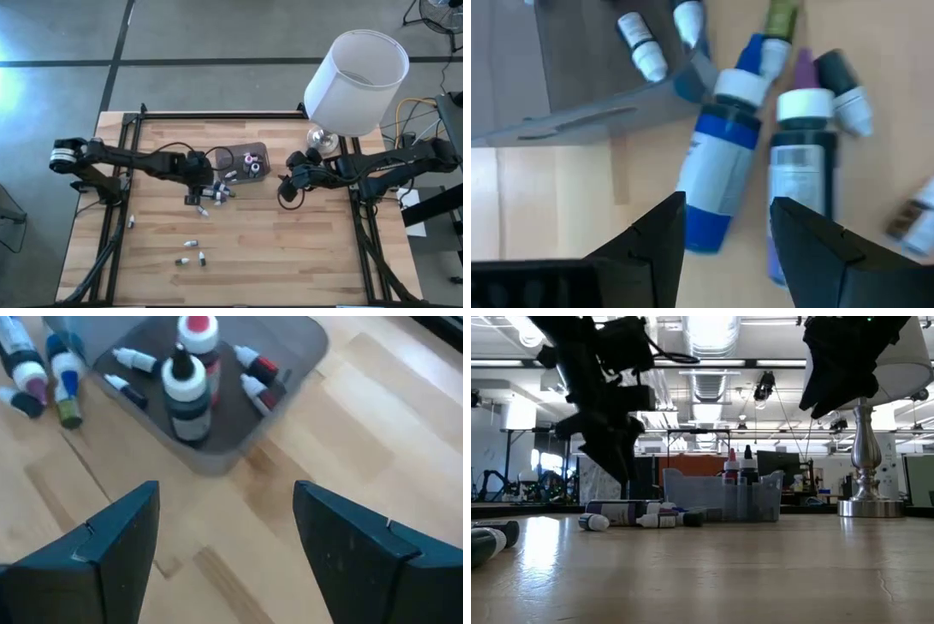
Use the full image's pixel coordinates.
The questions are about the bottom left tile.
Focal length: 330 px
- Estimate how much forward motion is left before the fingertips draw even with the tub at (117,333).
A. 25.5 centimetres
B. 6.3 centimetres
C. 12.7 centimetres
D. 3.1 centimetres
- A. 25.5 centimetres
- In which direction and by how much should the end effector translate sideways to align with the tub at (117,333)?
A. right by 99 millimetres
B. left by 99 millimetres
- B. left by 99 millimetres
